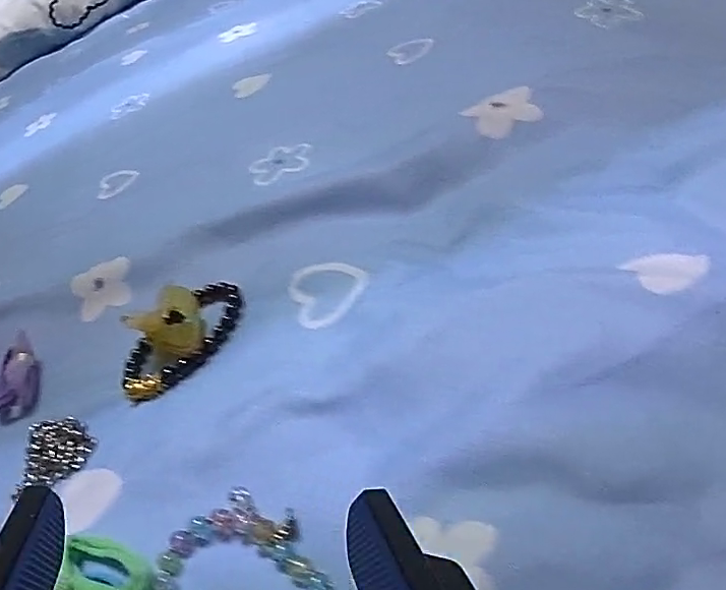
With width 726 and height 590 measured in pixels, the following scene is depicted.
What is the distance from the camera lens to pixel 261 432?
0.758 ft

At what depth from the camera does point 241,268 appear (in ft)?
1.05

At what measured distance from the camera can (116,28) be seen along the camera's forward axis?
839 mm

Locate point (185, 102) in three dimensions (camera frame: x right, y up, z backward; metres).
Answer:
(-0.151, 0.174, -0.525)

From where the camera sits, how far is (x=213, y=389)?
26.1 cm

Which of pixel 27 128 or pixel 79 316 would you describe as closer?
pixel 79 316

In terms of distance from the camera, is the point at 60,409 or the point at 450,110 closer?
the point at 60,409

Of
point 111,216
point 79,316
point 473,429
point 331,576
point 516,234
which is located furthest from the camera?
point 111,216

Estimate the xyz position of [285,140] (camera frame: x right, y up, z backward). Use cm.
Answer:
(-4.9, 10.4, -41.2)

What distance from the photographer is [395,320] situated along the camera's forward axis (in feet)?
0.83

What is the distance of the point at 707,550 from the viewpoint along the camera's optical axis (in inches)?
5.90

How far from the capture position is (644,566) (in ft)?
0.50

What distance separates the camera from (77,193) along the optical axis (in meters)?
0.46

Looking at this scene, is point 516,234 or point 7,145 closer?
point 516,234

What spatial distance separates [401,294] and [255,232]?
108 millimetres

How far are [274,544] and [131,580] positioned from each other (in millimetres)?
51

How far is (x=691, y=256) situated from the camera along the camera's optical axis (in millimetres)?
214

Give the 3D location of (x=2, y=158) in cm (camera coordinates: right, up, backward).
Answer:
(-39.1, 16.1, -60.2)

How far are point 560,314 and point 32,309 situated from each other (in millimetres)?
316

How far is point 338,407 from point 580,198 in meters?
0.14

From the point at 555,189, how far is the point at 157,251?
22.4cm

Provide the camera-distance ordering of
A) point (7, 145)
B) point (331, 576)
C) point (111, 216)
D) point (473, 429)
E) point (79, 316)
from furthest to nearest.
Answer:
point (7, 145)
point (111, 216)
point (79, 316)
point (473, 429)
point (331, 576)

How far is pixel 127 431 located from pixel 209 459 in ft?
0.18
